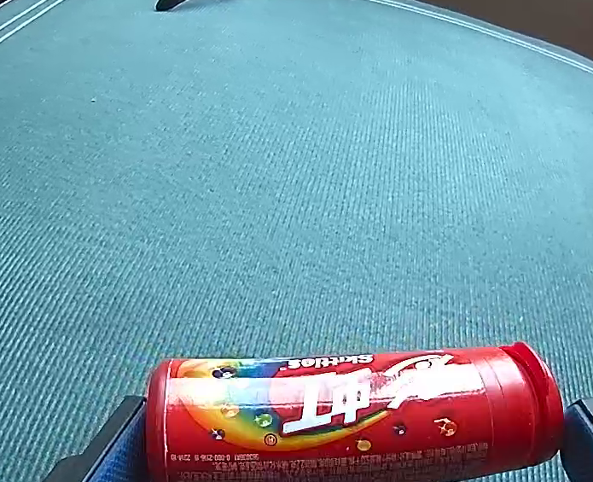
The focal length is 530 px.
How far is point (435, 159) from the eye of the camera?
0.25m

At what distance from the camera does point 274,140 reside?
0.24 meters

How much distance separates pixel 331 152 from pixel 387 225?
5.0cm

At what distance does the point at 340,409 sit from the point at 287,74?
0.747 feet

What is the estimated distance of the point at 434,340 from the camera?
0.17m

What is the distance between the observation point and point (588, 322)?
0.608ft

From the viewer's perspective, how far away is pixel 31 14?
31.6 cm

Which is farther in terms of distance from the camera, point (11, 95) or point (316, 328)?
point (11, 95)

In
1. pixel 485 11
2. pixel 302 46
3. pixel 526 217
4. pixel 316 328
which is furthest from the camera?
pixel 485 11

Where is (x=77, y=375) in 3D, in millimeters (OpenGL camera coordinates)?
(-64, -38, -138)

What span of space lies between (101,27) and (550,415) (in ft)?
1.07

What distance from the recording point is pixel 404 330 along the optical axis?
0.17 metres

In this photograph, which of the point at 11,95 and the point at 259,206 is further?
the point at 11,95

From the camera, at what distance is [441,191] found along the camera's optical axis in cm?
23.0

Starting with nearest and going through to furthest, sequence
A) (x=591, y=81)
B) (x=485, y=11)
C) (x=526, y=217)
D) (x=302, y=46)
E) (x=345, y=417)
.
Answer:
1. (x=345, y=417)
2. (x=526, y=217)
3. (x=302, y=46)
4. (x=591, y=81)
5. (x=485, y=11)

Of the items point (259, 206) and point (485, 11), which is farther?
point (485, 11)

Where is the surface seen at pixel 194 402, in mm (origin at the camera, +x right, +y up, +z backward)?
(-21, -31, -99)

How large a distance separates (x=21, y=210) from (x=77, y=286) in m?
0.05

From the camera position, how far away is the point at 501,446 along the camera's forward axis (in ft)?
0.33

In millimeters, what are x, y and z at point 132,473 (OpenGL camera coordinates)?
(-35, -47, -97)

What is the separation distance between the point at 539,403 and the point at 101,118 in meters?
0.21

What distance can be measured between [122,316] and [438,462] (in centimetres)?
10.3

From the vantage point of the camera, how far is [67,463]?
8.5 cm
